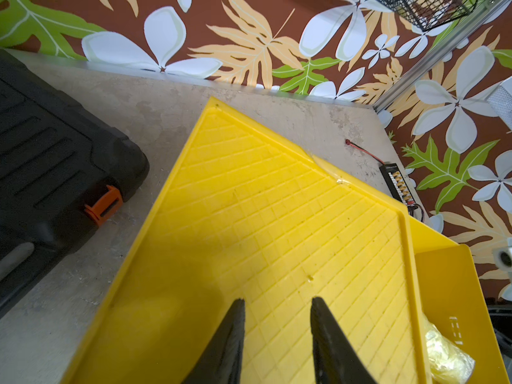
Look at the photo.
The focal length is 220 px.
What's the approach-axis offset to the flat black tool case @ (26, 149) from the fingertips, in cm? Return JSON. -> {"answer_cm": 13.8}
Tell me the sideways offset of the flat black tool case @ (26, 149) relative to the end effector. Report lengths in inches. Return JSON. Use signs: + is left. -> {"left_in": 9.7}
